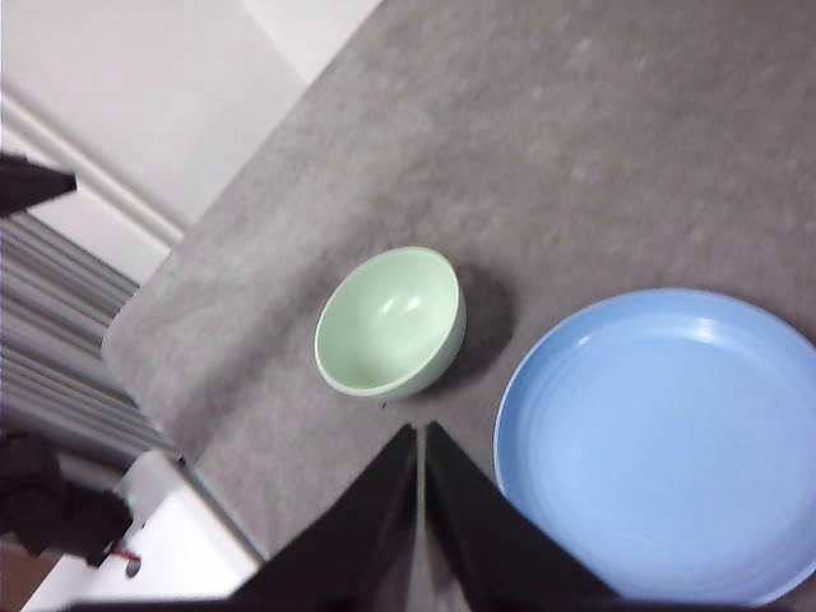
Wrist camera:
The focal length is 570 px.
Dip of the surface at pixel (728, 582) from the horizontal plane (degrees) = 37°
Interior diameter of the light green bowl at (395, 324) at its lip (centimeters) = 13.3 cm
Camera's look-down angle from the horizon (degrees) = 45°
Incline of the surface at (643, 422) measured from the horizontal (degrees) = 2°
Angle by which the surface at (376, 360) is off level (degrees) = 26°
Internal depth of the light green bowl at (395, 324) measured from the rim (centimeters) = 4.7 cm
